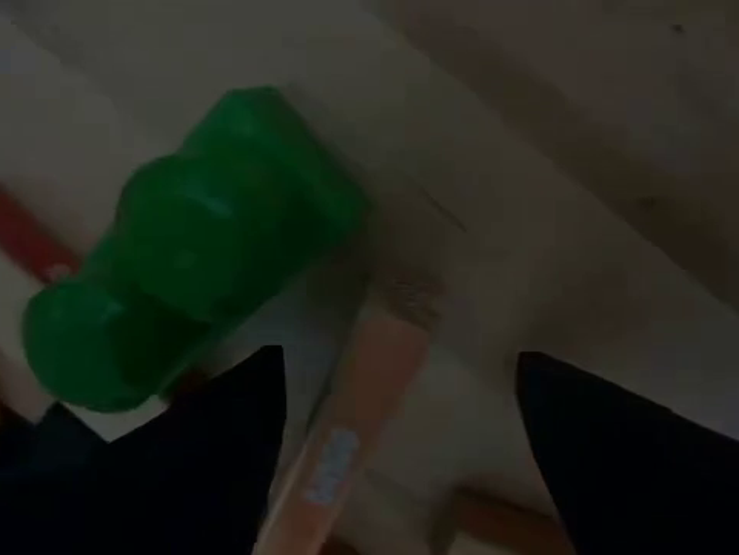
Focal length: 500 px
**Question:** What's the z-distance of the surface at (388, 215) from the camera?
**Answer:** Somewhere near 10.5 cm.

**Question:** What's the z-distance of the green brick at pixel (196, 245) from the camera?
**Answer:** Somewhere near 7.7 cm.

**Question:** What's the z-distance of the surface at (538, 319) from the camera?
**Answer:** Somewhere near 10.9 cm.

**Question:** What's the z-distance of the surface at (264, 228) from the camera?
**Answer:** Somewhere near 8.1 cm.

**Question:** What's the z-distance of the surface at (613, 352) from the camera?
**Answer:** Somewhere near 10.9 cm.

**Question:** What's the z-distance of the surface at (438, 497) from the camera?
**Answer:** Somewhere near 13.3 cm.

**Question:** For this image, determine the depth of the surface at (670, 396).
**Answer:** Depth: 11.1 cm.

